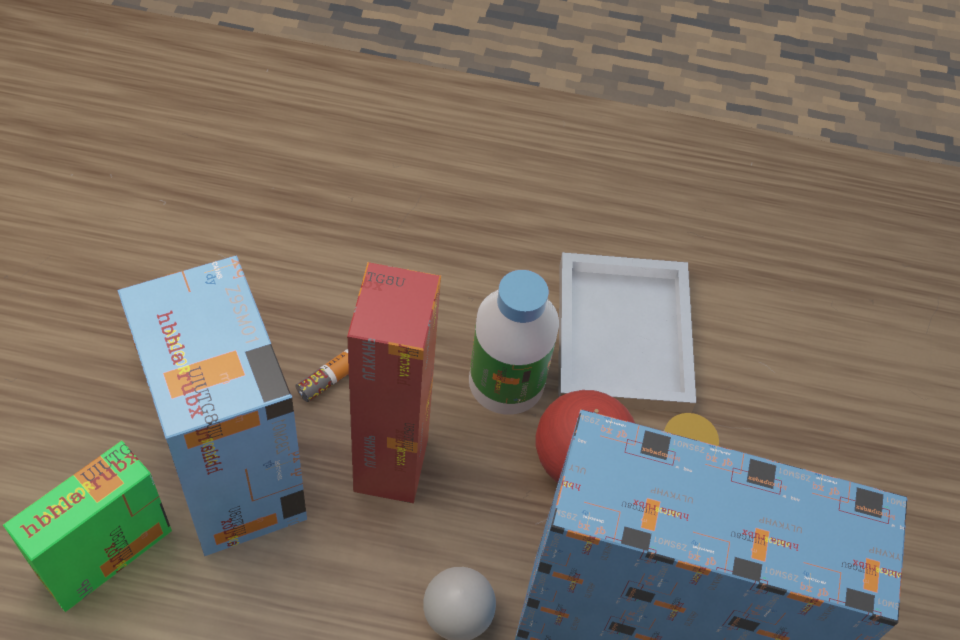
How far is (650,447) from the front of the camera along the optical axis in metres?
0.572

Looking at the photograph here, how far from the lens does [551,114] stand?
3.100 feet

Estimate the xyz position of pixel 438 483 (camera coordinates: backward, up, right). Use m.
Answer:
(-0.767, -0.105, -0.027)

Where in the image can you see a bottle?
(513, 344)

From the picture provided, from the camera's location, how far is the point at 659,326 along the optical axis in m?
0.841

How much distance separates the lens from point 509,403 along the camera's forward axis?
0.784 metres

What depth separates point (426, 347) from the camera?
614 millimetres

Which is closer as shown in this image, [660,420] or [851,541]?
[851,541]

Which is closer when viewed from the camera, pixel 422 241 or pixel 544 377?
pixel 544 377

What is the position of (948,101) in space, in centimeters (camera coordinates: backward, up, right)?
(-206.7, 37.8, 81.1)

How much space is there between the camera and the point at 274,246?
2.812 ft

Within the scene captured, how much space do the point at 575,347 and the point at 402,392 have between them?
0.712 feet

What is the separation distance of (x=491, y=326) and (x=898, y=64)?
1.622 m

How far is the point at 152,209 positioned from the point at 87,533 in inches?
11.33

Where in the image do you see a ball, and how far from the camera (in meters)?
(459, 603), 0.682 meters

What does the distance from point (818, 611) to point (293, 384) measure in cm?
38.7

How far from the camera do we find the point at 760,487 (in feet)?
1.852

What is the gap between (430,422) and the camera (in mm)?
790

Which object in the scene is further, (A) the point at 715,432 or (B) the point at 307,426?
(B) the point at 307,426
